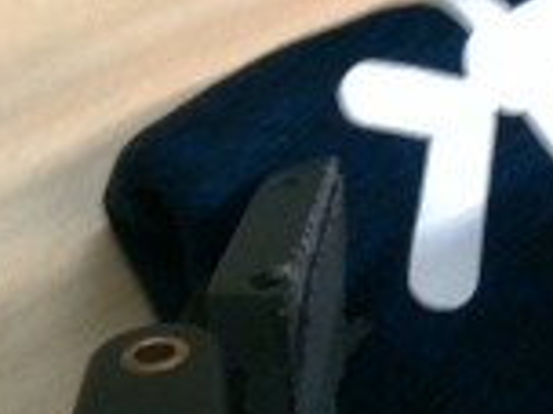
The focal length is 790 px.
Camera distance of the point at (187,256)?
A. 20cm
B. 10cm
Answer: B. 10cm
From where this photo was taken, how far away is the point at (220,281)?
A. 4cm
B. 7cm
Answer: B. 7cm
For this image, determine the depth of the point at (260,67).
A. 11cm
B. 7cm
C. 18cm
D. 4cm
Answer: A. 11cm
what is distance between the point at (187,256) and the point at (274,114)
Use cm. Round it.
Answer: 2cm
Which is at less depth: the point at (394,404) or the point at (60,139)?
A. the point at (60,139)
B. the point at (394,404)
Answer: B. the point at (394,404)
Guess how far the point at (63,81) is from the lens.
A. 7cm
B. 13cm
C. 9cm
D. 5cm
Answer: B. 13cm
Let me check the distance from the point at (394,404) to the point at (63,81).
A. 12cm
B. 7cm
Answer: B. 7cm
